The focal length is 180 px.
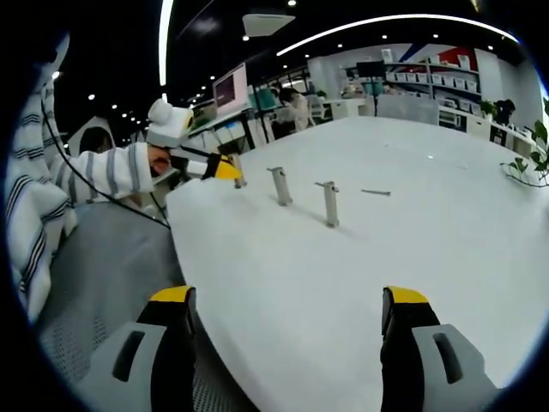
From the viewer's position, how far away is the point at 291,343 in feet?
0.417

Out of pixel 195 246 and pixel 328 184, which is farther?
pixel 195 246

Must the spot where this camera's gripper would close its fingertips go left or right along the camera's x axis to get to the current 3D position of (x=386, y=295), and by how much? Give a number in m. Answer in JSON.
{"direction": "right", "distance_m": 0.061}

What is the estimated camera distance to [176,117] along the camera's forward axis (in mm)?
220

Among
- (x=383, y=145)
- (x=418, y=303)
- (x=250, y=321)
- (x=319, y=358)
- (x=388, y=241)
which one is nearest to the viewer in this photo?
(x=418, y=303)

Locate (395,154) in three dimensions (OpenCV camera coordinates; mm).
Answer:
(293, -143, 399)

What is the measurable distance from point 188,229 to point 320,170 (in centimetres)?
31.1

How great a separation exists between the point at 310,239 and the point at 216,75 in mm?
5660

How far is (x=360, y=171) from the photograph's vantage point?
35.9cm

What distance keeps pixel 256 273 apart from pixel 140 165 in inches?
9.95

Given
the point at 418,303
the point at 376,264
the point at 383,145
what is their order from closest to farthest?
1. the point at 418,303
2. the point at 376,264
3. the point at 383,145

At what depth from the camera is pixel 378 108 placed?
938 millimetres

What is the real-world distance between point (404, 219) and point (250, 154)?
0.587 m

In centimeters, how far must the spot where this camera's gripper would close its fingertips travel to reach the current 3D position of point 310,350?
6.1

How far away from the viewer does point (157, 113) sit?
19.7cm

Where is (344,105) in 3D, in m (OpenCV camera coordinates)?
(1.133, -1.937, 2.853)

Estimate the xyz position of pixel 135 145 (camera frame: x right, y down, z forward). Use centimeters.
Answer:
(-24.2, -10.5, 21.1)

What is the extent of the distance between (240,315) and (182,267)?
0.446ft

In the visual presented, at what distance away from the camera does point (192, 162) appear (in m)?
0.253

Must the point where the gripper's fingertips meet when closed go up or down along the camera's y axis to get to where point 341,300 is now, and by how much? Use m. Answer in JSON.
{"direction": "down", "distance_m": 0.025}

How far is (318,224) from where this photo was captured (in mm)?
253

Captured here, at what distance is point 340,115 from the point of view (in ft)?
9.916

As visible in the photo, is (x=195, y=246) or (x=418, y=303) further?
(x=195, y=246)

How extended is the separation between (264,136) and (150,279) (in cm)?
212.8

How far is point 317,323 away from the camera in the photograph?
5.47 inches

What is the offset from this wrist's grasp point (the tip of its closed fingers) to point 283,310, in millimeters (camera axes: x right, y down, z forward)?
(-4, 37, 32)

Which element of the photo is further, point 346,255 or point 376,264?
point 346,255
